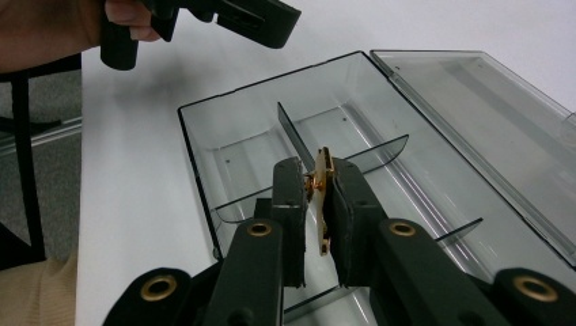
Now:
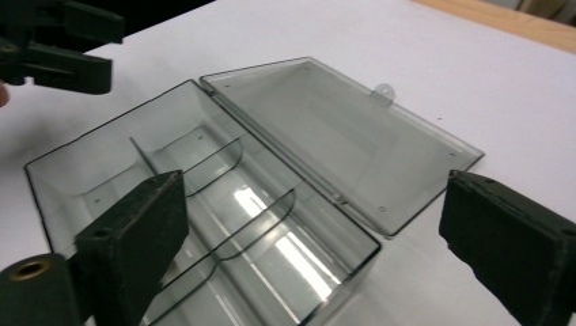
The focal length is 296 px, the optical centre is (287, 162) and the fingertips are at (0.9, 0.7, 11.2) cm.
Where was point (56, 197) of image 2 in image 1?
[197, 148]
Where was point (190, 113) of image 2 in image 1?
[342, 89]
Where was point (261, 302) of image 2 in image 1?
out of view
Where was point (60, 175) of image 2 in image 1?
[199, 125]
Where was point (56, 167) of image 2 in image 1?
[200, 116]
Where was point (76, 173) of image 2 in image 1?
[212, 126]
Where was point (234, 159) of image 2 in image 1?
[391, 156]
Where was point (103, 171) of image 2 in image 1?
[236, 131]
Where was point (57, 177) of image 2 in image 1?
[197, 126]
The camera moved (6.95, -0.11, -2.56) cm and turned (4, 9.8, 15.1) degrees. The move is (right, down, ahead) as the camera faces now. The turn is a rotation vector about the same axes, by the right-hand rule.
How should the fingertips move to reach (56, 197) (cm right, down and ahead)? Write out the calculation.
Match in image 1: (197, 148)
Lens distortion: small
Corrected for the turn = (197, 148) rotated by (-4, -9.8, -15.1) degrees = (141, 201)
Parallax in x = 141 − 56 = 85 px
Pixels from centre = 141 − 287 = -146 px
Depth = (focal length × move right − pixels from centre × move ahead) ÷ parallax = (296 × 6.95 − (-146) × (-2.56)) ÷ 85 = (2057.2 − 373.76) ÷ 85 = 1683.44 ÷ 85 = 19.8 cm
Right of the camera ≈ -15.6 cm
Down from the camera ≈ 2.4 cm
Offset = (right, down, depth) − fingertips = (-15.6, 2.4, 19.8) − (0.9, 0.7, 11.2) = (-16.5, 1.7, 8.6) cm
Would the fingertips close on that exact spot? no
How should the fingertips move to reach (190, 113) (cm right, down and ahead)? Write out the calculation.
Match in image 1: (342, 89)
Lens distortion: small
Corrected for the turn = (342, 89) rotated by (-4, -9.8, -15.1) degrees = (273, 106)
Parallax in x = 273 − 190 = 83 px
Pixels from centre = 273 − 287 = -14 px
Depth = (focal length × move right − pixels from centre × move ahead) ÷ parallax = (296 × 6.95 − (-14) × (-2.56)) ÷ 83 = (2057.2 − 35.84) ÷ 83 = 2021.36 ÷ 83 = 24.4 cm
Right of the camera = (x − centre x) × depth ÷ focal length = (190 − 287) × 24.4 ÷ 296 = -8.0 cm
Down from the camera = (y − centre y) × depth ÷ focal length = (113 − 162) × 24.4 ÷ 296 = -4.0 cm
Offset = (right, down, depth) − fingertips = (-8.0, -4.0, 24.4) − (0.9, 0.7, 11.2) = (-8.9, -4.7, 13.2) cm
Would the fingertips close on that exact spot? no
